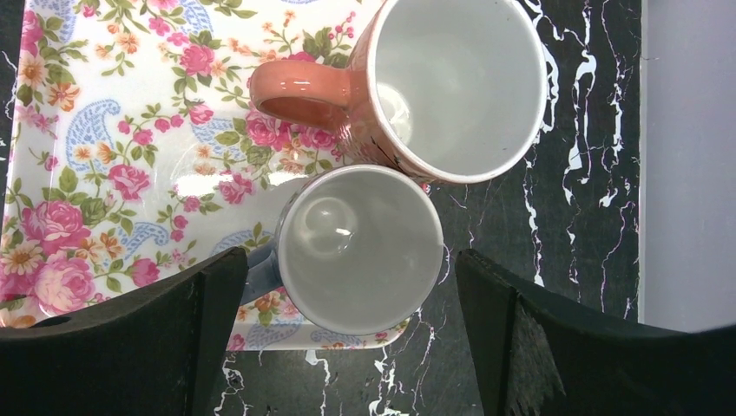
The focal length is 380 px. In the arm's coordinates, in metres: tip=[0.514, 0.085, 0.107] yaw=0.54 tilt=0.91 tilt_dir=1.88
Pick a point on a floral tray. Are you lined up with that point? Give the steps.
Floral tray: at (104, 173)
Spot straight below the gripper: (315, 241)
Gap right in the image ≈ -0.111 m
Gap up in the image ≈ 0.038 m
Image right, in the arm's axes = (cos(yaw), sin(yaw)) = (cos(0.54), sin(0.54)) = (0.858, 0.514)
Image up, in the arm's axes = (-sin(yaw), cos(yaw)) = (-0.514, 0.858)
Move = gap right × image right + gap up × image up = -0.111 × (0.858, 0.514) + 0.038 × (-0.514, 0.858) = (-0.115, -0.024) m
New position = tip + move = (0.514, 0.085) + (-0.115, -0.024) = (0.399, 0.061) m
Distance to move = √((-0.115)² + (-0.024)²) = 0.117 m
Lined up (within 0.02 m)? 0.117 ≥ 0.02, so no
